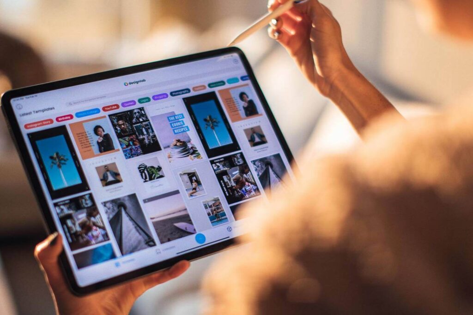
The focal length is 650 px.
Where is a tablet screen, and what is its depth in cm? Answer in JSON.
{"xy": [151, 161], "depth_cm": 68.5}
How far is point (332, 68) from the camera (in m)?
0.798
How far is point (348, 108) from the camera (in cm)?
80.5
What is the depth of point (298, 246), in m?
0.407
